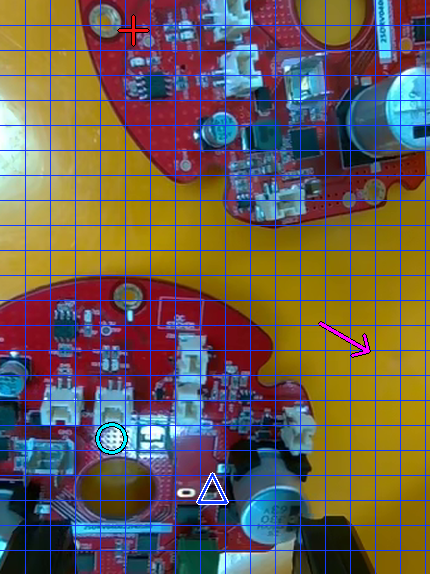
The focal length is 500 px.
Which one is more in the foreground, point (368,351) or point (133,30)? point (133,30)
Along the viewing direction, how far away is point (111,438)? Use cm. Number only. 11.4
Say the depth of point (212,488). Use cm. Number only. 12.2
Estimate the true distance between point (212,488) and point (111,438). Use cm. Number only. 2.9
